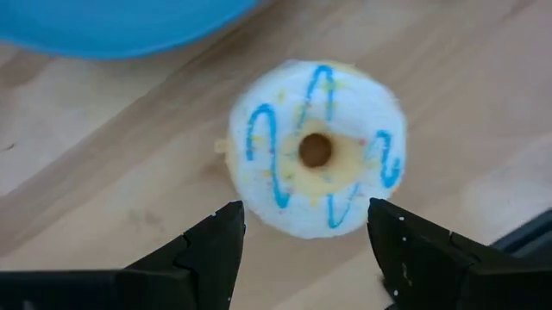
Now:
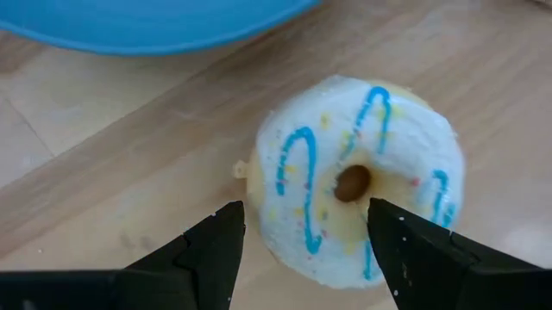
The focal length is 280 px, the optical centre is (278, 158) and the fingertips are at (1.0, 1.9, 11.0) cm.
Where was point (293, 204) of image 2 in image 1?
[261, 167]
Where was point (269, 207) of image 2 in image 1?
[242, 172]
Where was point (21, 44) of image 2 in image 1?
[33, 58]
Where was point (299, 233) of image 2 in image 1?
[269, 191]
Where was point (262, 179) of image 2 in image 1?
[235, 149]
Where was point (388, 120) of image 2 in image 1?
[333, 91]
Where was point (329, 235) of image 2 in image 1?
[296, 191]
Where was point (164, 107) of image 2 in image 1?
[154, 100]
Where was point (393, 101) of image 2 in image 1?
[335, 75]
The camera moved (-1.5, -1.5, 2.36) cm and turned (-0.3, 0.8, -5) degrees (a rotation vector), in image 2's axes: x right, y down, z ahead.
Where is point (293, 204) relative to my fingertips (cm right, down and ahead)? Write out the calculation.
In image 1: (261, 167)
Lens distortion: small
With the camera's turn undone = (261, 167) rotated by (0.3, -0.8, 5) degrees = (256, 164)
Disparity in y = 164 - 204 = -40 px
Pixels from centre = 164 - 158 = 6 px
Depth = (focal length * move down - pixels from centre * move ahead) / disparity = (280 * (-1.5) - 6 * 2.36) / (-40) = (-420 - 14.16) / (-40) = -434.16 / (-40) = 10.9 cm
Right of the camera = (x - centre x) * depth / focal length = (293 - 278) * 10.9 / 280 = 0.6 cm
Down from the camera = (y - centre y) * depth / focal length = (204 - 158) * 10.9 / 280 = 1.8 cm
Offset = (right, down, depth) - fingertips = (0.6, 1.8, 10.9) - (1.0, 1.9, 11.0) = (-0.4, -0.1, -0.1) cm
Would the fingertips close on that exact spot? yes
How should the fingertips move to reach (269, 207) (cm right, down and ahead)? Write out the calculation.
In image 1: (242, 172)
Lens distortion: small
With the camera's turn undone = (242, 172) rotated by (0.3, -0.8, 5) degrees = (237, 167)
Disparity in y = 167 - 207 = -40 px
Pixels from centre = 167 - 158 = 9 px
Depth = (focal length * move down - pixels from centre * move ahead) / disparity = (280 * (-1.5) - 9 * 2.36) / (-40) = (-420 - 21.24) / (-40) = -441.24 / (-40) = 11.0 cm
Right of the camera = (x - centre x) * depth / focal length = (269 - 278) * 11.0 / 280 = -0.4 cm
Down from the camera = (y - centre y) * depth / focal length = (207 - 158) * 11.0 / 280 = 1.9 cm
Offset = (right, down, depth) - fingertips = (-0.4, 1.9, 11.0) - (1.0, 1.9, 11.0) = (-1.4, 0.0, 0.0) cm
Would the fingertips close on that exact spot? yes
